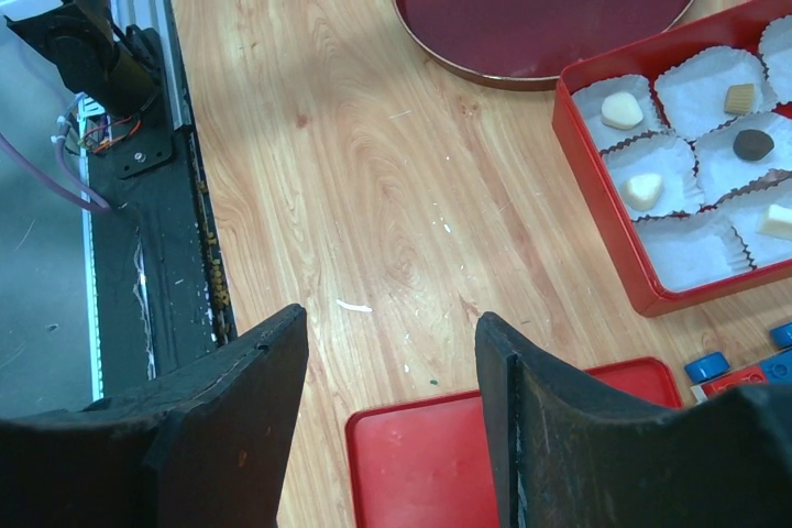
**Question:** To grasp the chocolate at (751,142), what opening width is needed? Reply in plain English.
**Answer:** A gripper closing on the chocolate at (751,142) needs an opening of about 2.9 centimeters.

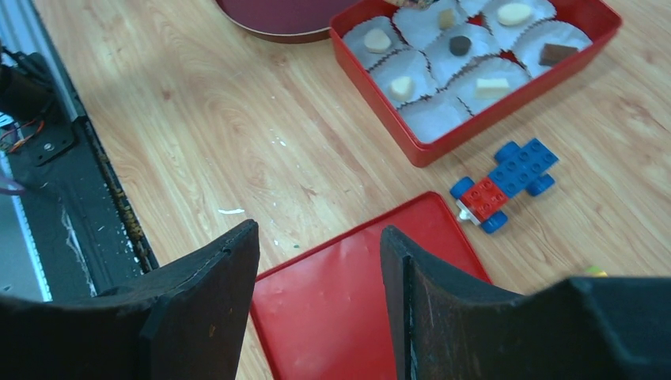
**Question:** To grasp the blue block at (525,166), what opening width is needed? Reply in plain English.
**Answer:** A gripper closing on the blue block at (525,166) needs an opening of about 3.1 centimeters.

